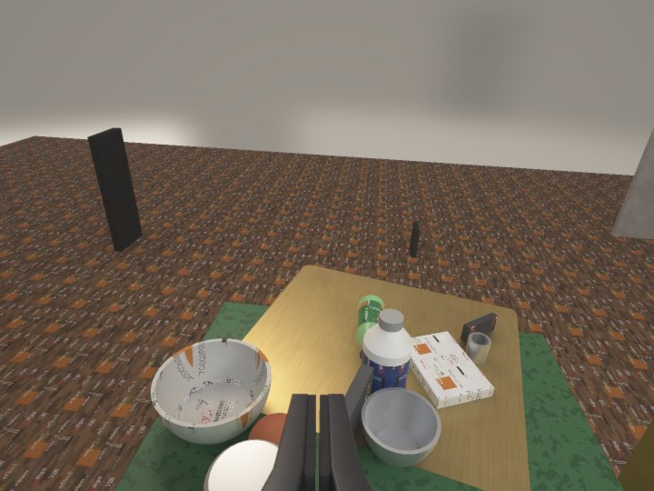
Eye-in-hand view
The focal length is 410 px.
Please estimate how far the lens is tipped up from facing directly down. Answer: 62°
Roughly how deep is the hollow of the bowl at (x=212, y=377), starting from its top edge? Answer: 55 mm
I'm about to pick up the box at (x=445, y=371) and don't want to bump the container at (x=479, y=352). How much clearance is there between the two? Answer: 7 mm
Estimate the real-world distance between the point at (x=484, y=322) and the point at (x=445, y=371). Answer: 129 mm
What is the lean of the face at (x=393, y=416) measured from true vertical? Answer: 27°
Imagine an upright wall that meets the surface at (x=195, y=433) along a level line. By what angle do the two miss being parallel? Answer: 8°
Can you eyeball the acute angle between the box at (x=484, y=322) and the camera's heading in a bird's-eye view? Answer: 59°
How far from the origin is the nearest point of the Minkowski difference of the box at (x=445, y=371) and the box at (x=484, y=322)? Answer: 22 mm
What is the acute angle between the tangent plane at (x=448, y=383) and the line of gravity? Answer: 90°
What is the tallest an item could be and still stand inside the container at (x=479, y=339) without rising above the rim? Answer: 27 mm
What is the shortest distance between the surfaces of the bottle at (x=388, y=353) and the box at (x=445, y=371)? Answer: 27 mm
